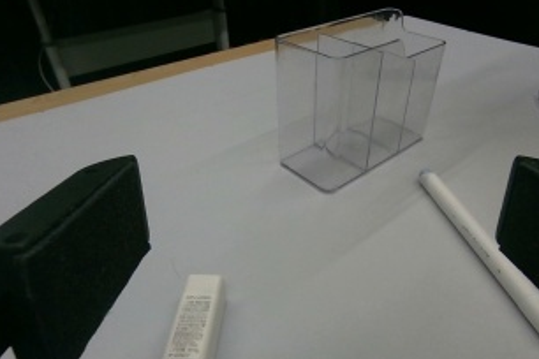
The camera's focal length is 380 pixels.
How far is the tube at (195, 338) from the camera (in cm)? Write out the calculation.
Real size ≈ 2.2 cm
Edges: (171, 334), (217, 343)
Size in the image = √((217 − 171)² + (343 − 334)²) = 47 px
Distance = focal length × real size / size in the image = 380 × 2.2 / 47 = 17.8 cm
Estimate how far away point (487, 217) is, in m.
0.264
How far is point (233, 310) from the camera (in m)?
0.207
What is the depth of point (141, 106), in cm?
40.6
